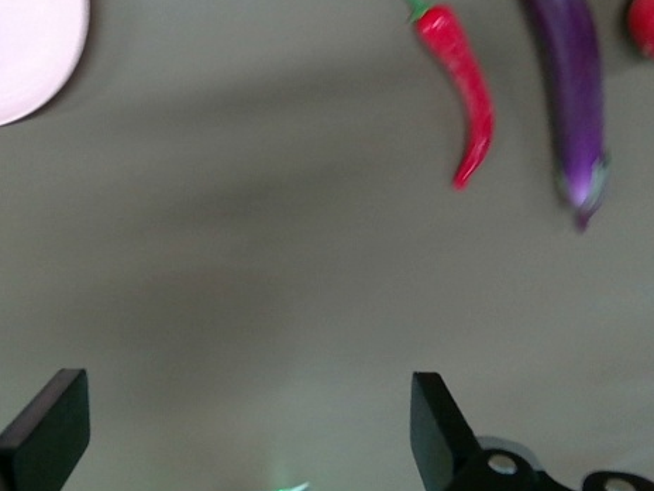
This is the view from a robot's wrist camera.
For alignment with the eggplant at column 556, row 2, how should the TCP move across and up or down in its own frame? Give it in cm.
right by 21.0, up by 17.0
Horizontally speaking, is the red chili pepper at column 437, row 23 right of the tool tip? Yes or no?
yes
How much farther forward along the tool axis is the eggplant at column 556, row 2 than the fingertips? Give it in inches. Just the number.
10.0
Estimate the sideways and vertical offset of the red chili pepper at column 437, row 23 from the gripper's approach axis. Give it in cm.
right by 12.5, up by 15.6
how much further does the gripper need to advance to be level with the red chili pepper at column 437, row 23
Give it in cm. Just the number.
26.5
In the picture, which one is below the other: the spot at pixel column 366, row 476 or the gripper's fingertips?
the spot at pixel column 366, row 476
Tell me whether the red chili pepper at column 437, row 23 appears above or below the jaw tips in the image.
above
